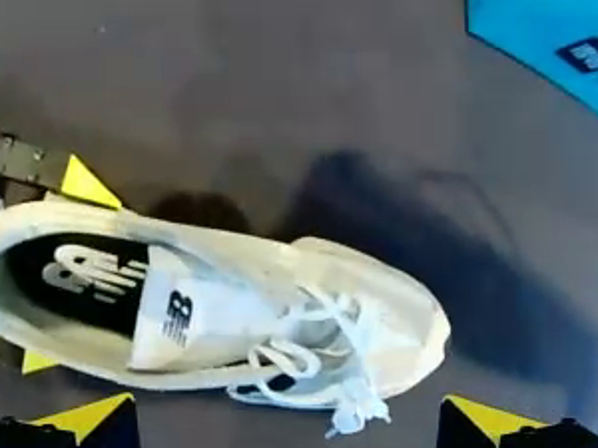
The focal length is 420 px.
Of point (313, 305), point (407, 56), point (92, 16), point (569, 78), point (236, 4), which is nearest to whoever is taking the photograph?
point (313, 305)

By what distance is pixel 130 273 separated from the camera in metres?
0.211

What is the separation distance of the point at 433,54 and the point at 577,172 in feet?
0.722

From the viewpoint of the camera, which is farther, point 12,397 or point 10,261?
point 12,397

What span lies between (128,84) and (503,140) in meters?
0.316

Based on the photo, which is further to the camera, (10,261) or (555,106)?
(555,106)

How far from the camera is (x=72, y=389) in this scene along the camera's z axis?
23.2cm

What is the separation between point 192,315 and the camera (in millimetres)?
171

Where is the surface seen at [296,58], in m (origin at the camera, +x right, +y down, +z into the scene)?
(-0.002, -0.120, 0.287)

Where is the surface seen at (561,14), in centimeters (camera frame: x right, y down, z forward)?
(21.7, -17.7, 26.7)

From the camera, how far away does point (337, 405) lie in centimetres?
21.6

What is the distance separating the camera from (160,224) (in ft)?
0.559

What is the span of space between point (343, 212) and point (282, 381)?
0.136 metres

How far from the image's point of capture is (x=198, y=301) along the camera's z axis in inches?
6.74

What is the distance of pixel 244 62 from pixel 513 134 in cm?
25.4

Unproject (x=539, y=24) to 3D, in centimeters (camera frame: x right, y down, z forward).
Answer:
(20.9, -17.7, 29.3)

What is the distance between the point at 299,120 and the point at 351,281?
0.126 meters

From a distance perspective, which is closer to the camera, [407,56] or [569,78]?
[407,56]

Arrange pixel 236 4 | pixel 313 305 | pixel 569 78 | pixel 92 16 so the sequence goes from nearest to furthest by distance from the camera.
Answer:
pixel 313 305 → pixel 92 16 → pixel 236 4 → pixel 569 78

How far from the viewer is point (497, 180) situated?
1.137 ft

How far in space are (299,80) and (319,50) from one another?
31mm

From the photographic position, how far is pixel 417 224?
316 millimetres

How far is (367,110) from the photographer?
304 mm
